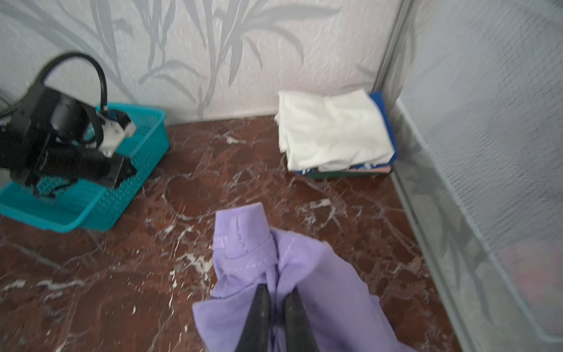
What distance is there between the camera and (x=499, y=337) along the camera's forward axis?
1.064 ft

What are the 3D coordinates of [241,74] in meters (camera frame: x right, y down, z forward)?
(-0.103, -0.297, 0.615)

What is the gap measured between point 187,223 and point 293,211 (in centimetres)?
26.0

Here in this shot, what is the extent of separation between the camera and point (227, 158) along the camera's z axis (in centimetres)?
58.7

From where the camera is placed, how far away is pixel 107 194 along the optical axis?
445 mm

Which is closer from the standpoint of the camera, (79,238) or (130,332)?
(130,332)

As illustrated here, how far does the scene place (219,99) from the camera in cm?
67.6

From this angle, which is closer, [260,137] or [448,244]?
[448,244]

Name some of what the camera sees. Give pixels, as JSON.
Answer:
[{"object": "purple shirt", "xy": [320, 274]}]

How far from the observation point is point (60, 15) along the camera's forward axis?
1.593 ft

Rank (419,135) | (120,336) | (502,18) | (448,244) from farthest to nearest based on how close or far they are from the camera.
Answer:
(419,135)
(448,244)
(120,336)
(502,18)

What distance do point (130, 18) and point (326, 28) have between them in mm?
499

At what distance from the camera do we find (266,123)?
2.138 feet

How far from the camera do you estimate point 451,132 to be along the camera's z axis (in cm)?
39.5

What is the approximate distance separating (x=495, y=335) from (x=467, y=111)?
35.9 centimetres

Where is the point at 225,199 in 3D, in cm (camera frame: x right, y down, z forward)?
(-12.6, 5.5, 51.2)

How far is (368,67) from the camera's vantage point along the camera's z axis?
23.86 inches

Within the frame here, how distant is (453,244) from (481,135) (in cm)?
20.8
